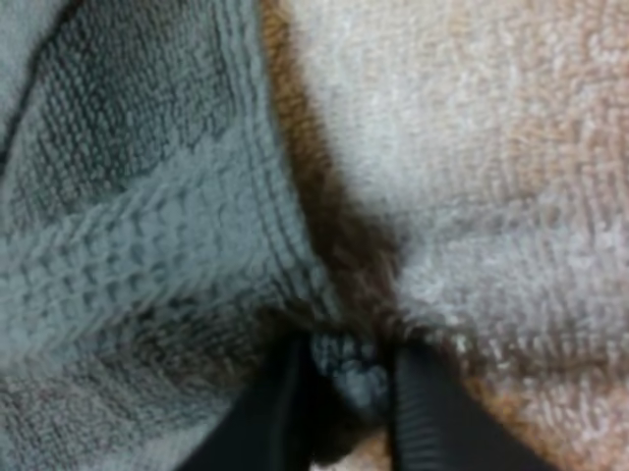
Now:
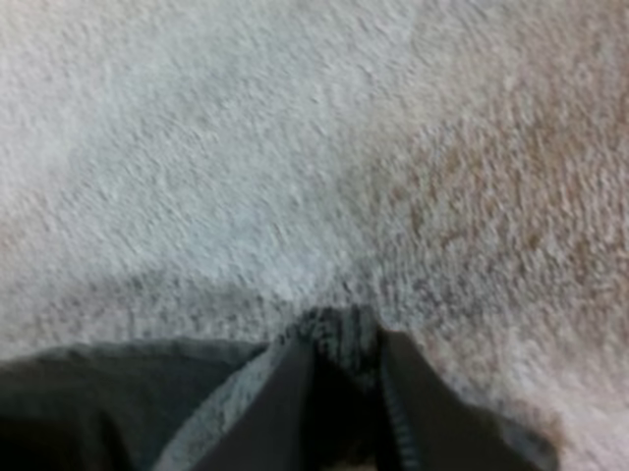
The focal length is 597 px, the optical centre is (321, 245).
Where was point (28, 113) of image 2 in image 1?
out of view
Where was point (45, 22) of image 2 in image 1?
out of view
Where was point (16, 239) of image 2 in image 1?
out of view
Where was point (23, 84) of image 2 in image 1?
out of view
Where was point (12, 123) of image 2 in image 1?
out of view
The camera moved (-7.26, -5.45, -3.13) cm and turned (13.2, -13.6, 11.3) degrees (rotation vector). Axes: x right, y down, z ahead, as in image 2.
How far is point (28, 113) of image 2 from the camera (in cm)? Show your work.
In image 1: out of view, so can't triangulate
Depth ~ 23.7 cm
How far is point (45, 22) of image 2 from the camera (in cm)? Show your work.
In image 1: out of view, so can't triangulate
Depth ~ 23.3 cm
